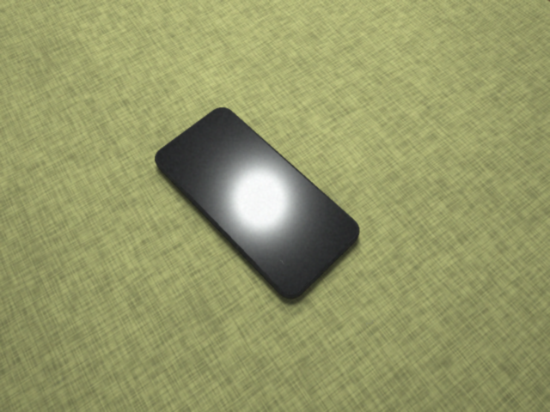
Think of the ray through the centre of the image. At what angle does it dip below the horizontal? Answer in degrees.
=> 66
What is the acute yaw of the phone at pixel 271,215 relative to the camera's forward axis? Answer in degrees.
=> 43
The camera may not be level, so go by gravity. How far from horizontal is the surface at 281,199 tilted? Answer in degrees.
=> 0
